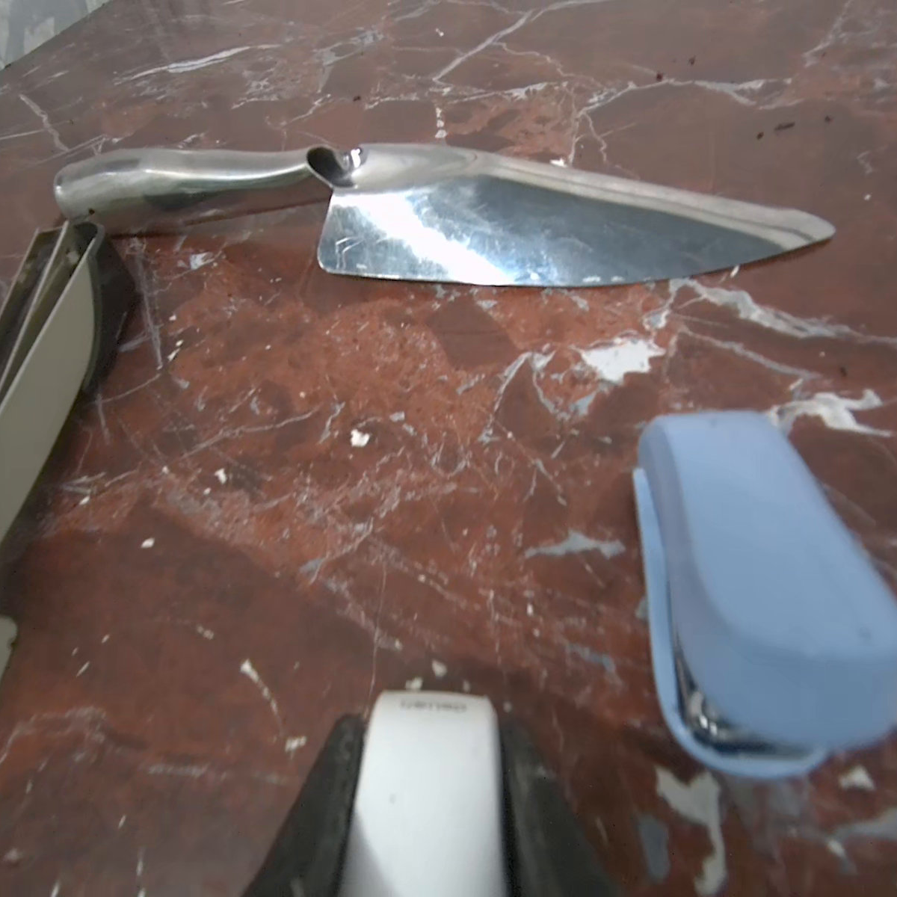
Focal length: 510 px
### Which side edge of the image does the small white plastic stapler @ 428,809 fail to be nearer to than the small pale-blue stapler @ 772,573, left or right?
Right

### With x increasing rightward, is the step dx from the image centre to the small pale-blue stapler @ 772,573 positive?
Yes

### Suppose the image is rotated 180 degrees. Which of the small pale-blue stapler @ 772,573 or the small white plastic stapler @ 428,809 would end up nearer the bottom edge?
The small pale-blue stapler

